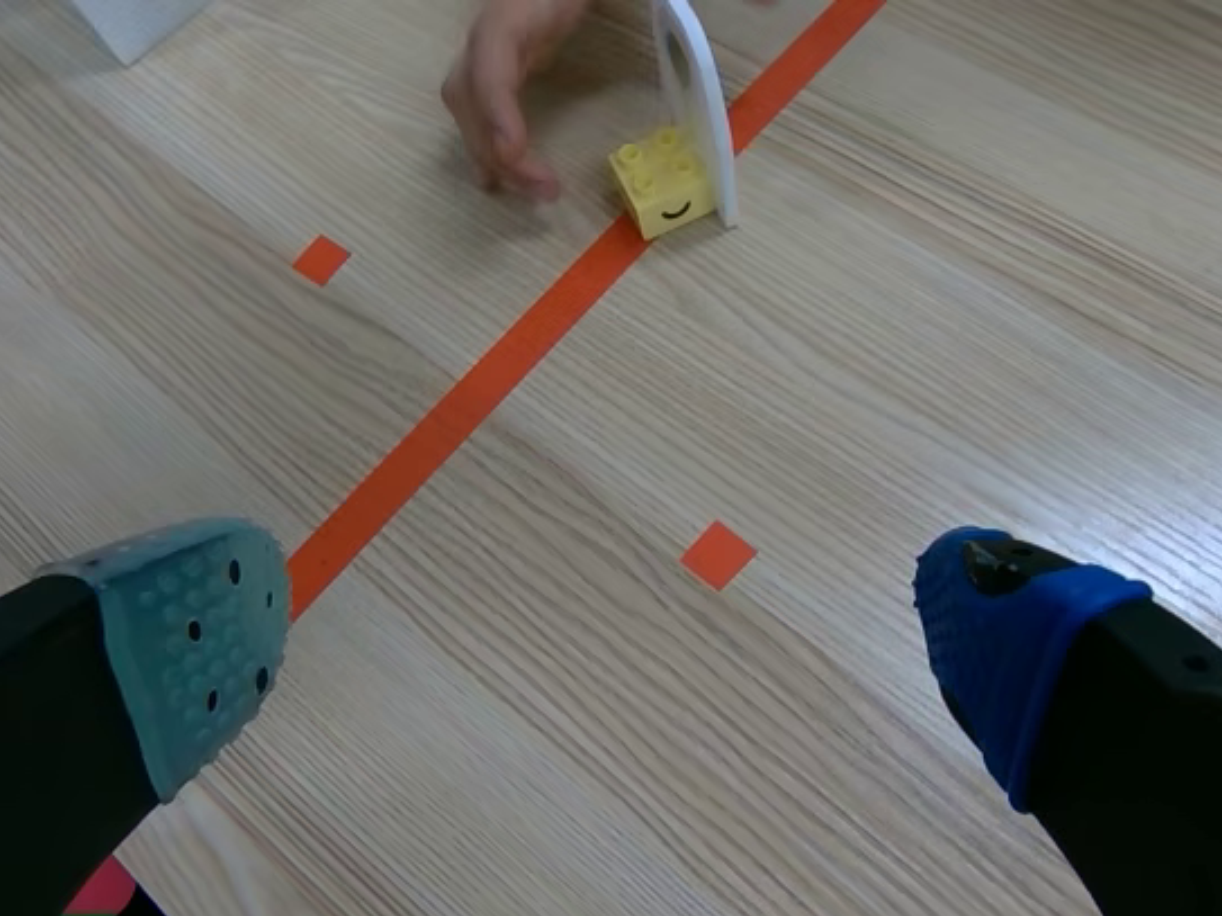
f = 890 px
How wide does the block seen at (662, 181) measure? The width of the block seen at (662, 181) is 33 mm.
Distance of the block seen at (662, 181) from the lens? The camera sees the block seen at (662, 181) at a depth of 350 mm.
